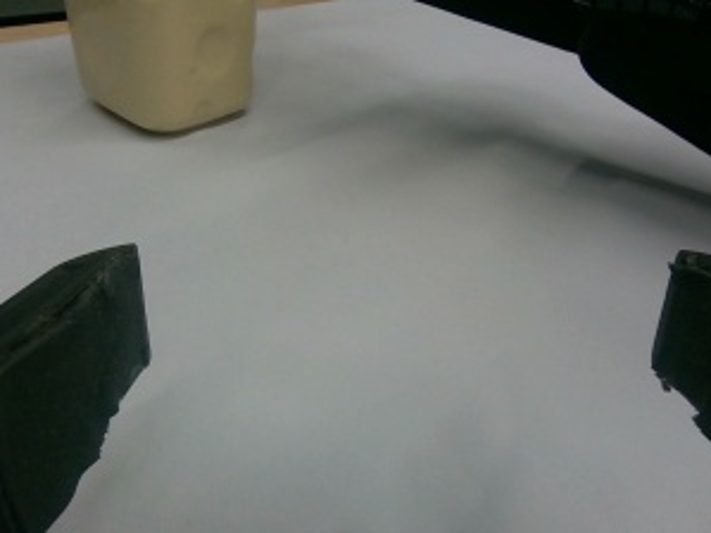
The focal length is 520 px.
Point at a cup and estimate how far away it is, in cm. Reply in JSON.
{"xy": [162, 39], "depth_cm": 25.8}
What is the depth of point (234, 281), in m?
0.211
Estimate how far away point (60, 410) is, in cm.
6.5
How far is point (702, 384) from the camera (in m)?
0.079
